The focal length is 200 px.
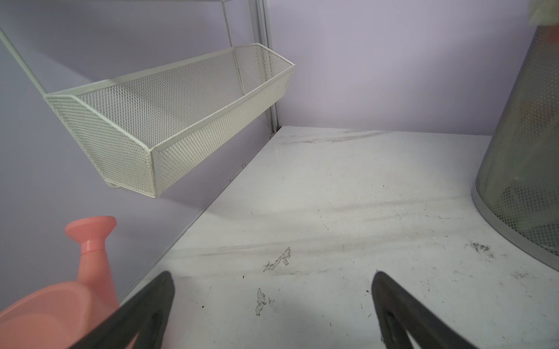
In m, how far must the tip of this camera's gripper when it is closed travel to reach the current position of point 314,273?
0.181

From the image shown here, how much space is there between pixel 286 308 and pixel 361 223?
6.23 inches

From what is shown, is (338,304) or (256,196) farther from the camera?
(256,196)

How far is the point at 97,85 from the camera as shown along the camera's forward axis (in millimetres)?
229

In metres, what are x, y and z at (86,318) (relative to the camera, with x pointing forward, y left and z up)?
(0.133, 0.127, -0.093)

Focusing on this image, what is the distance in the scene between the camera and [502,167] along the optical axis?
24.2 cm

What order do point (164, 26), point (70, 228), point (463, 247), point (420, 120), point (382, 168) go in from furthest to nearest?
point (420, 120), point (382, 168), point (164, 26), point (463, 247), point (70, 228)

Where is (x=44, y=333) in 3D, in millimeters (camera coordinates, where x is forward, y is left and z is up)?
(128, 149, -99)

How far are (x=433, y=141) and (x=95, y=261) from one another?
607 millimetres

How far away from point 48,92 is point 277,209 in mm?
316

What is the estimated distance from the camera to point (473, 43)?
38.2cm

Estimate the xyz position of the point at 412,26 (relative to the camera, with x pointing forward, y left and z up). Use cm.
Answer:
(40.8, -28.9, 28.2)

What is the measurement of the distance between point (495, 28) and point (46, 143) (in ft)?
2.319

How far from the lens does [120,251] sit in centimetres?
28.4

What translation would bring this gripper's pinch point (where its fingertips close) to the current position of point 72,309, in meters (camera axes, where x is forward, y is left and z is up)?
(0.043, 0.141, -0.040)

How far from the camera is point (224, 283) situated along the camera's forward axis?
10.30 inches

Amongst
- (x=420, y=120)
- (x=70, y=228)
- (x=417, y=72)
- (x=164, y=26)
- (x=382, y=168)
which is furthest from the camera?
(x=420, y=120)

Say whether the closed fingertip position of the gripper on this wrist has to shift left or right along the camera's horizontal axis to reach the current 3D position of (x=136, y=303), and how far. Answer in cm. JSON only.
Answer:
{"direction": "left", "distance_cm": 5.0}

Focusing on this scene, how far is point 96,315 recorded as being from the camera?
0.139 m

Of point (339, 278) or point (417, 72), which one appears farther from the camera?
point (417, 72)

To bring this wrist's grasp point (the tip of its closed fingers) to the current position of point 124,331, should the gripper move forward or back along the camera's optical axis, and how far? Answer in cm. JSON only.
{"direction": "back", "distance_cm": 3.0}

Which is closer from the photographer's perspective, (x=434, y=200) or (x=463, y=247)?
(x=463, y=247)

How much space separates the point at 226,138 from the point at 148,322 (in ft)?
0.718

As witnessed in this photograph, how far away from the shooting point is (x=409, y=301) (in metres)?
0.073

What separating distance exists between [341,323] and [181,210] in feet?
1.010

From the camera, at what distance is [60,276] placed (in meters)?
0.233

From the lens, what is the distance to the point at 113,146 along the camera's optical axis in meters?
0.179
